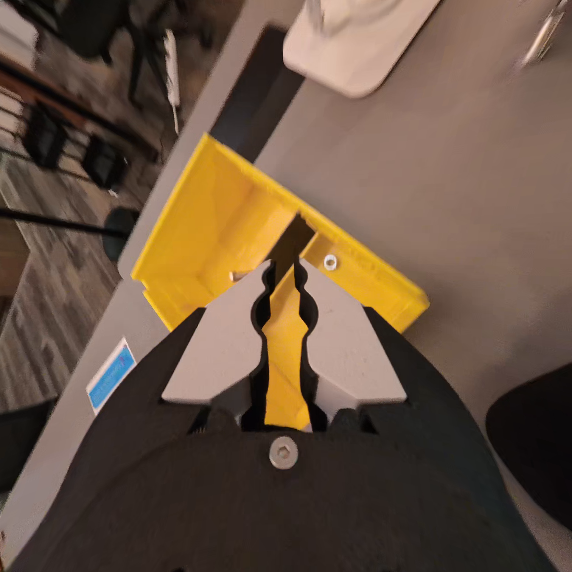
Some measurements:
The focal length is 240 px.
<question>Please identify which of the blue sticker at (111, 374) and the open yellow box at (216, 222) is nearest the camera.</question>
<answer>The open yellow box.</answer>
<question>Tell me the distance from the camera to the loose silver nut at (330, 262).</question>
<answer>~30.7 cm.</answer>
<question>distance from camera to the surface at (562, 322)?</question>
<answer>~21.4 cm.</answer>
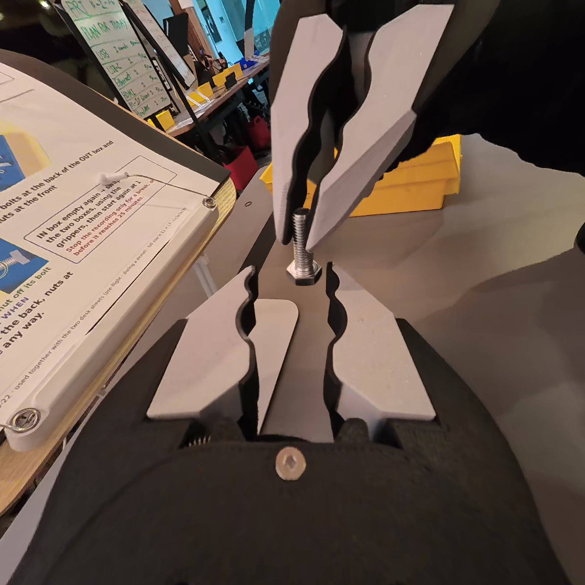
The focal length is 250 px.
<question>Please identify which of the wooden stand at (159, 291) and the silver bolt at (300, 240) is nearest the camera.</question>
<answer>The silver bolt.</answer>
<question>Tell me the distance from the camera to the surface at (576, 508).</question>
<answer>~15.7 cm.</answer>
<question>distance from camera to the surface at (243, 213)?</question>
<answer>~59.6 cm.</answer>
